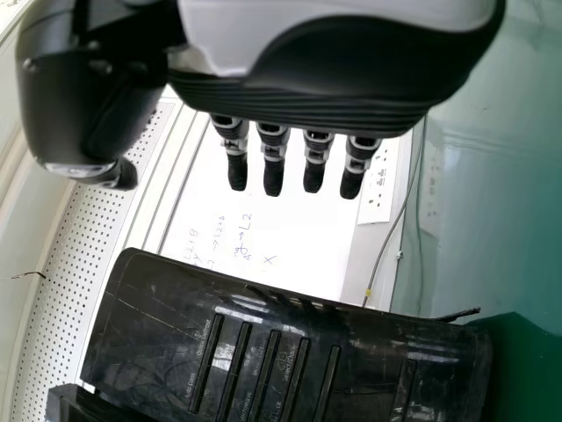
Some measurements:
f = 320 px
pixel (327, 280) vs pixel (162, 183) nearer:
Pixel (327, 280)
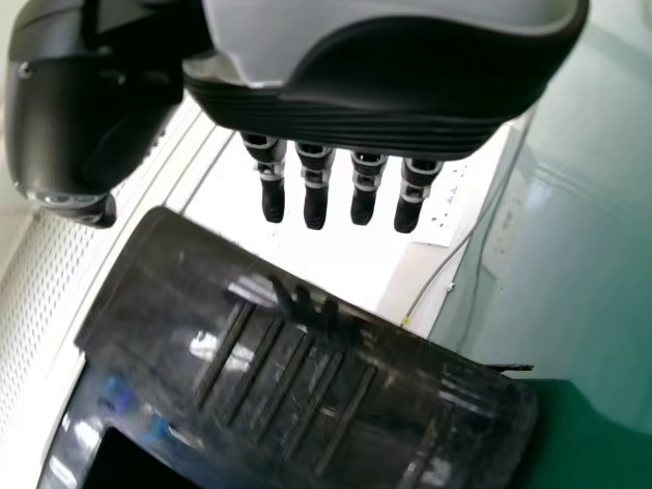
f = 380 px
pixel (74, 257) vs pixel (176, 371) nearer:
Pixel (176, 371)
